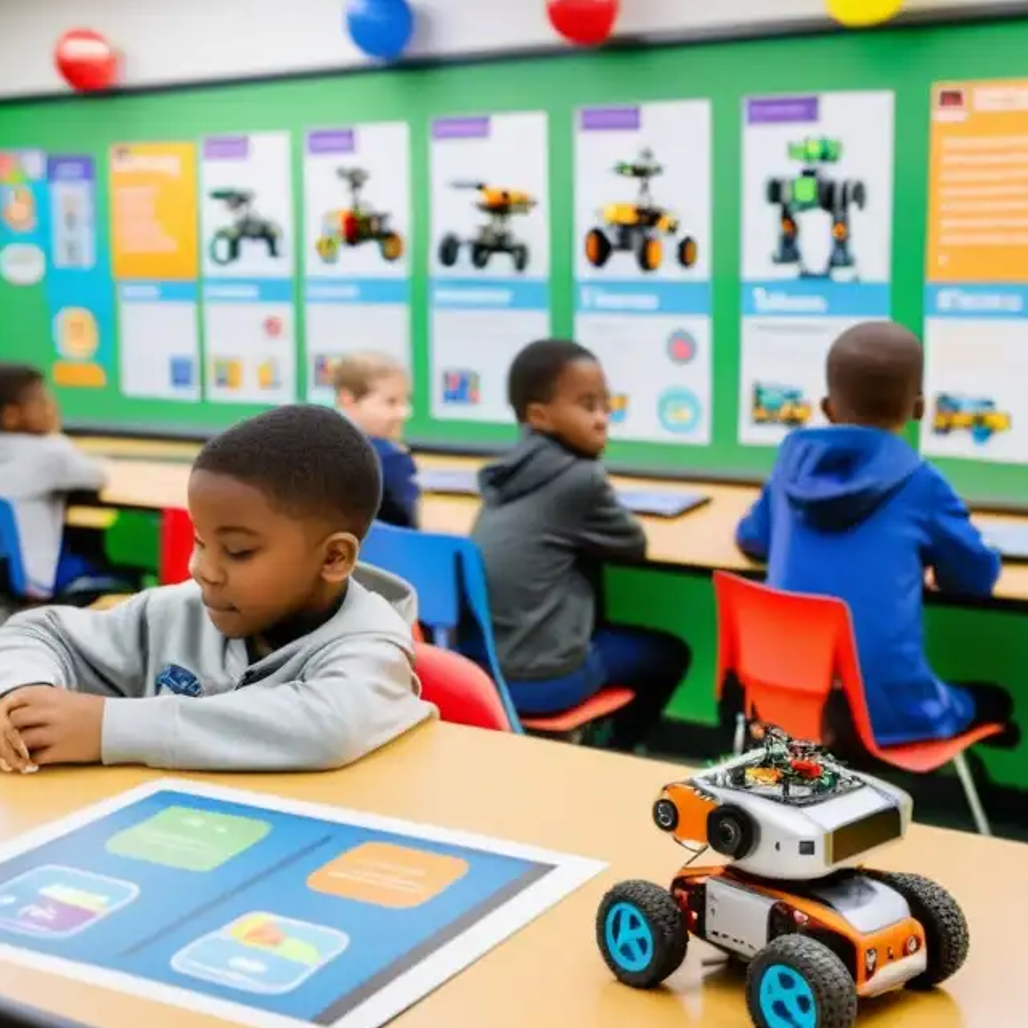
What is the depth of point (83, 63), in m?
5.133
